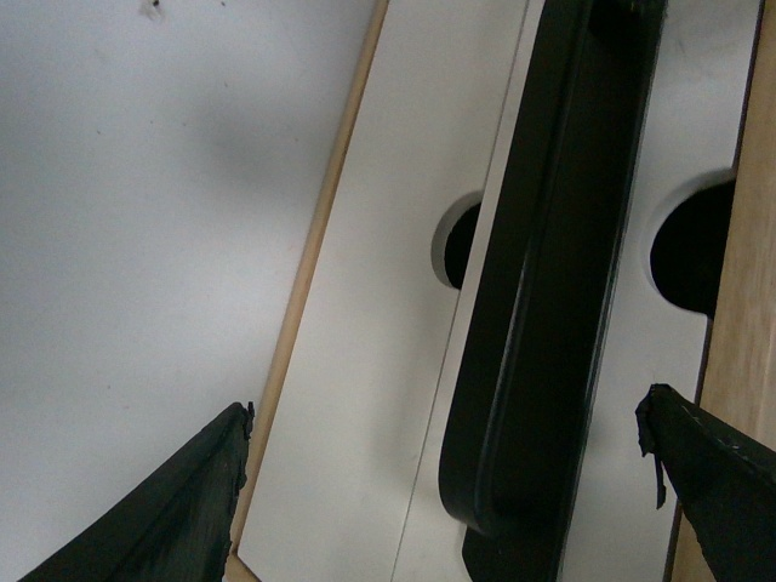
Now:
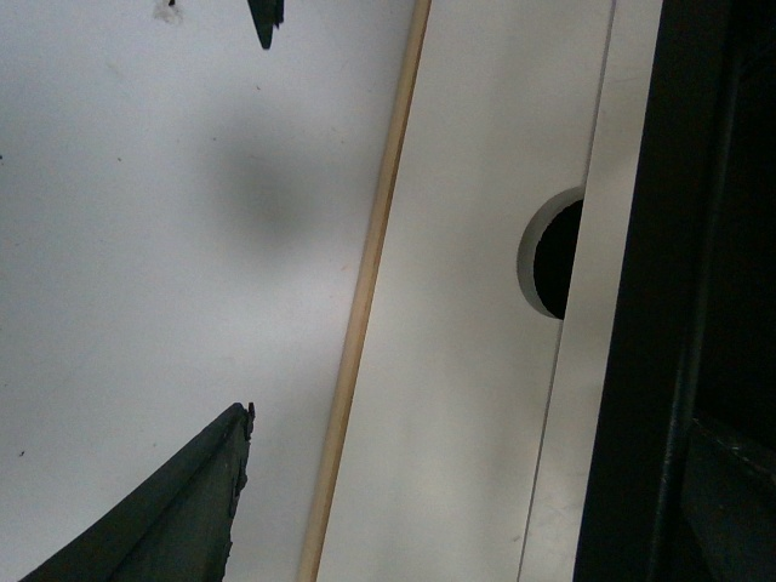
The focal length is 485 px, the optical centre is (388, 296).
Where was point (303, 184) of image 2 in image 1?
[260, 172]
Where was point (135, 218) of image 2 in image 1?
[109, 186]
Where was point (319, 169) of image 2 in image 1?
[274, 160]
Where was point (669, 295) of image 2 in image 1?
[513, 254]
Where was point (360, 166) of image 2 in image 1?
[310, 161]
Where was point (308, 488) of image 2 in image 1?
hidden
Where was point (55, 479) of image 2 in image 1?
[18, 410]
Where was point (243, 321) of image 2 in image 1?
[198, 286]
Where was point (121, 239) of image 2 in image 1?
[96, 202]
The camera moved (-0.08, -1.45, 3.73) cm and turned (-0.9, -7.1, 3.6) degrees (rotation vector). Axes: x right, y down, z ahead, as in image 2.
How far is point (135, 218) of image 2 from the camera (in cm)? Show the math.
In image 1: (109, 186)
Lens distortion: small
Corrected for the turn = (109, 186) rotated by (0.9, 7.1, -3.6) degrees = (177, 200)
Parallax in x = 177 - 135 = 42 px
Pixels from centre = 177 - 388 = -211 px
Depth = (focal length * move right - pixels from centre * move ahead) / parallax = (485 * (-0.08) - (-211) * 3.73) / 42 = (-38.8 - (-787.03)) / 42 = 748.23 / 42 = 17.8 cm
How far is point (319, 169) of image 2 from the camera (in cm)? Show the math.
In image 1: (274, 160)
Lens distortion: small
Corrected for the turn = (274, 160) rotated by (0.9, 7.1, -3.6) degrees = (327, 160)
Parallax in y = 160 - 169 = -9 px, too small to triangulate
Estimated depth: about 22.1 cm
